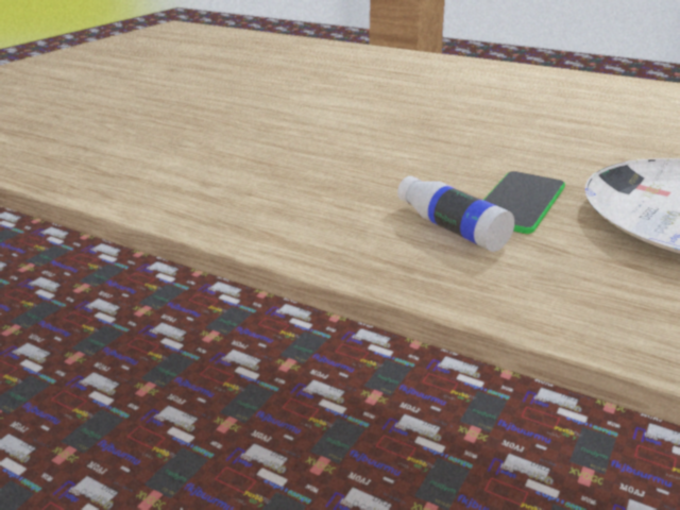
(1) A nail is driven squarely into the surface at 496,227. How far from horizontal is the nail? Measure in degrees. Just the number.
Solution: 0
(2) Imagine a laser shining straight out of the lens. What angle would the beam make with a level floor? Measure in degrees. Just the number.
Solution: 29
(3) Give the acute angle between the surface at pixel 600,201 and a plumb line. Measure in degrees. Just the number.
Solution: 63
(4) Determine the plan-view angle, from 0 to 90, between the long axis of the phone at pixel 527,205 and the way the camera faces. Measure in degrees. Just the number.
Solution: 30
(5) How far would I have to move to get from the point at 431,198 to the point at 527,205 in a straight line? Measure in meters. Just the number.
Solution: 0.125
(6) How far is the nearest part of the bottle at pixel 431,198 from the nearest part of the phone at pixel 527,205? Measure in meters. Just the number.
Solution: 0.010
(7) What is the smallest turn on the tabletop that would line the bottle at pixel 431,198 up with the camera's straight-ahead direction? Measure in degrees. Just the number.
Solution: 38
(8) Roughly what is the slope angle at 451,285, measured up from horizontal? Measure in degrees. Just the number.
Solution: 0
